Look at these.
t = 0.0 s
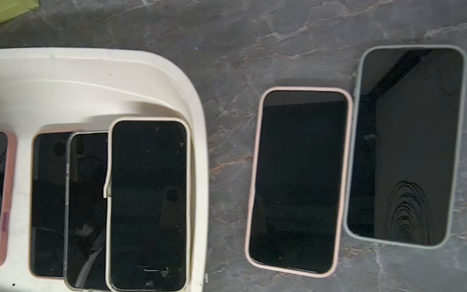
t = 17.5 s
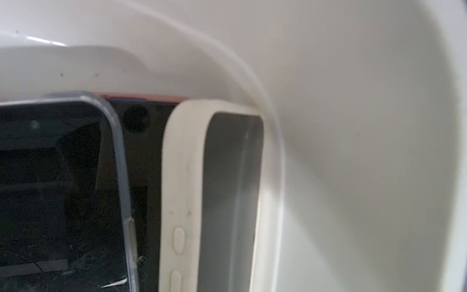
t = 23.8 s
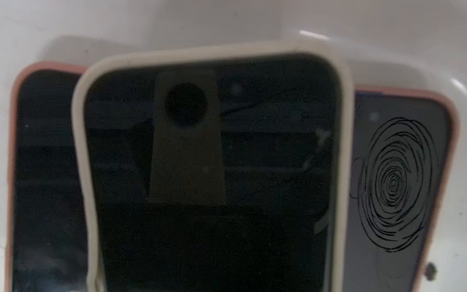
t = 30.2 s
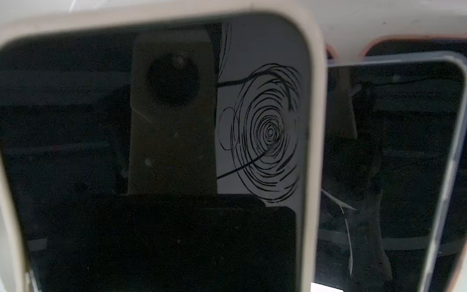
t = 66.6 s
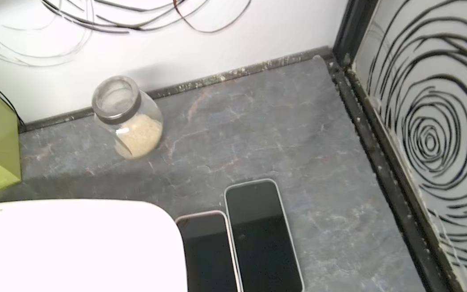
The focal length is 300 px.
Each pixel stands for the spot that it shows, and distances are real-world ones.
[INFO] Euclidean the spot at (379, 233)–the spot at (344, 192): 6 centimetres
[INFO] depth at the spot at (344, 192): 43 centimetres
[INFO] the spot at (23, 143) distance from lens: 50 centimetres
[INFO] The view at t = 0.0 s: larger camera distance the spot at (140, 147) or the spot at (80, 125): the spot at (80, 125)
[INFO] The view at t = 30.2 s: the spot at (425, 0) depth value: 19 centimetres
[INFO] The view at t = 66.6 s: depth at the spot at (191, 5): 47 centimetres
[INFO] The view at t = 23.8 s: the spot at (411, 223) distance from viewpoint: 13 centimetres
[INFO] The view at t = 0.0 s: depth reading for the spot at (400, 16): 30 centimetres
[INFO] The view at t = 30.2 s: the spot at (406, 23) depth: 19 centimetres
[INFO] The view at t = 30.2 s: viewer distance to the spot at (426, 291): 19 centimetres
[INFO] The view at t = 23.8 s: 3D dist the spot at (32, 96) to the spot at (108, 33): 3 centimetres
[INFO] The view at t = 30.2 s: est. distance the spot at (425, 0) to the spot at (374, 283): 15 centimetres
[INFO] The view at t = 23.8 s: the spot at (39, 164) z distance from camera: 10 centimetres
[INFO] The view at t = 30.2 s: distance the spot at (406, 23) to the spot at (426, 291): 14 centimetres
